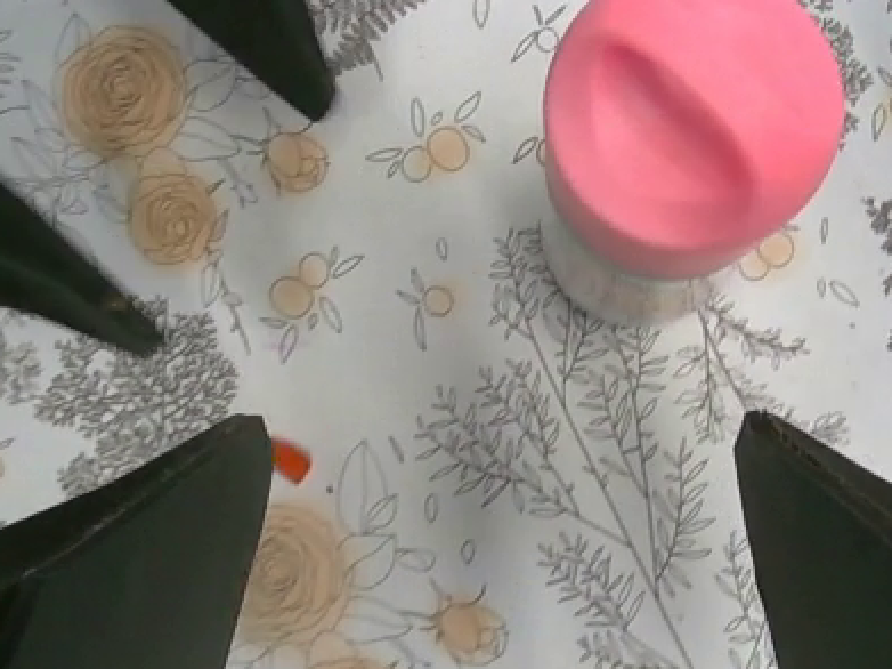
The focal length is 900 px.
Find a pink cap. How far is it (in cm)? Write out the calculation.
Location: (694, 94)
Edges: (546, 119), (842, 119)
Size in pixels = 842 - 546 = 296 px
Physical size ≈ 3.9 cm
Depth = focal length * physical size / size in pixels = 900 * 3.9 / 296 = 11.9 cm
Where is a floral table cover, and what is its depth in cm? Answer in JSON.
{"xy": [500, 658], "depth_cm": 24.4}
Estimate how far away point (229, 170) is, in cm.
25.8
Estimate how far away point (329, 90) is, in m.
0.227
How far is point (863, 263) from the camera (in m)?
0.242
